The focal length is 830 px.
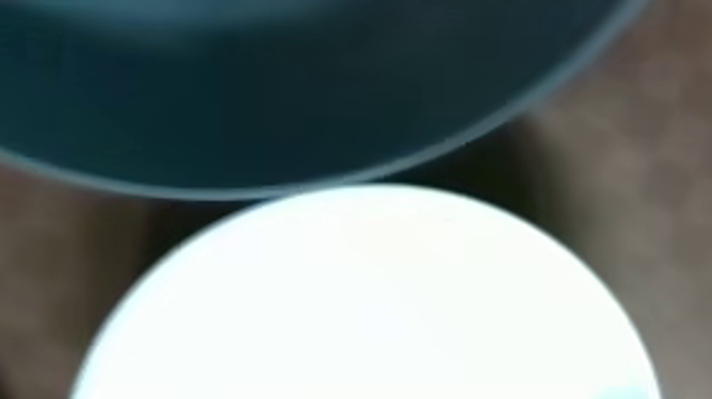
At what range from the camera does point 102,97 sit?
0.177 metres

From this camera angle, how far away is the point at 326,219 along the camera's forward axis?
0.648ft

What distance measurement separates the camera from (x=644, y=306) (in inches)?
8.22

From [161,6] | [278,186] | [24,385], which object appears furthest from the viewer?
[24,385]

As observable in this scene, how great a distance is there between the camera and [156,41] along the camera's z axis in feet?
0.632

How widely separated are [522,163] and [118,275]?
4.05 inches

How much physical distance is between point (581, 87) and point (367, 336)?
0.268 ft

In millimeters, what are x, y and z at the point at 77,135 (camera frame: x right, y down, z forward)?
(-52, -12, 166)

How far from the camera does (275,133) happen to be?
0.175 meters

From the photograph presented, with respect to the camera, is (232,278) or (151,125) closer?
(151,125)

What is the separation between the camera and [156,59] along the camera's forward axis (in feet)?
0.626

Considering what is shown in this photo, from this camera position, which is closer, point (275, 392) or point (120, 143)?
point (120, 143)

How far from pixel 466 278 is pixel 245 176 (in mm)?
66

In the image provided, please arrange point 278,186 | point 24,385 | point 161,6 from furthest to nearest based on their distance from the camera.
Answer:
1. point 24,385
2. point 161,6
3. point 278,186

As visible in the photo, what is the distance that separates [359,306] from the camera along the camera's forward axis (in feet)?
0.673

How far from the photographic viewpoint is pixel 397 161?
15.8 centimetres

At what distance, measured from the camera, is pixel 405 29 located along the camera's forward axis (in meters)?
0.191

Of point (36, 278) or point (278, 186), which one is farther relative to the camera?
point (36, 278)

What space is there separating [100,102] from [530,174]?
0.328 ft

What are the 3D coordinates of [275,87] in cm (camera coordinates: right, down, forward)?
(-1.7, -2.5, 18.9)

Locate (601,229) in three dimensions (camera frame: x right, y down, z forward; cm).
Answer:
(6.3, 0.8, 20.6)

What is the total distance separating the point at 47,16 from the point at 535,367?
13.8 centimetres

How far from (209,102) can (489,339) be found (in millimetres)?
87
